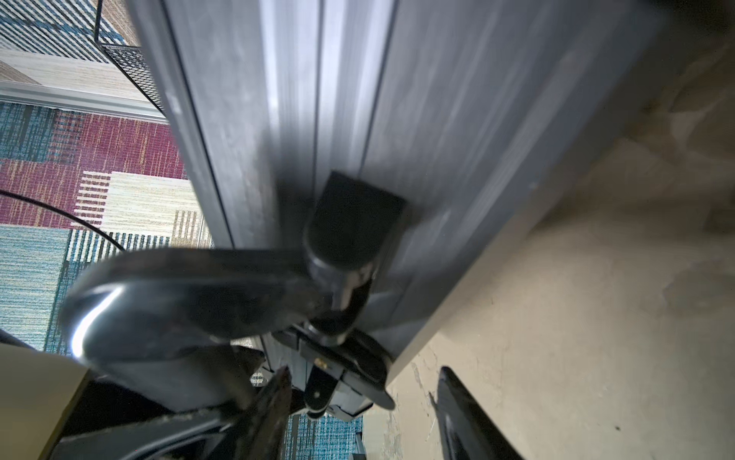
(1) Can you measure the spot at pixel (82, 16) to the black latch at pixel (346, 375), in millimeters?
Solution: 661
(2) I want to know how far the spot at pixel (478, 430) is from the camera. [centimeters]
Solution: 6
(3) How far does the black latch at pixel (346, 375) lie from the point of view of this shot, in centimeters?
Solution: 10
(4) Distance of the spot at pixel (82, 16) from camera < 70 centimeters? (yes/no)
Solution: yes
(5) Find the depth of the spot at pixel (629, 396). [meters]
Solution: 0.10
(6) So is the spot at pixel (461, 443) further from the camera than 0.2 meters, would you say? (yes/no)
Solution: no
